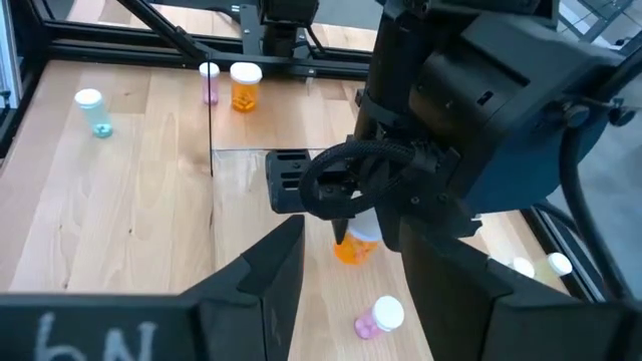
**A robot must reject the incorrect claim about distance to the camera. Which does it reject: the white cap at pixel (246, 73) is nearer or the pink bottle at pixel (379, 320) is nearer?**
the white cap is nearer

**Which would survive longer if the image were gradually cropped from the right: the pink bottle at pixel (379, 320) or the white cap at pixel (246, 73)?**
the white cap

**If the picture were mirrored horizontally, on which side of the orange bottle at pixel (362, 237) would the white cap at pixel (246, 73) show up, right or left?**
right

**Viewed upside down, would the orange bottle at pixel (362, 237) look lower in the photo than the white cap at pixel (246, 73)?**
no

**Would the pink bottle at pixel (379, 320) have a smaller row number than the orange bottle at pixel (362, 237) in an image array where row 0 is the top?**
no

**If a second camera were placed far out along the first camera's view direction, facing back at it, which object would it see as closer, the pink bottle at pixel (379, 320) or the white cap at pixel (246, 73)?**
the white cap

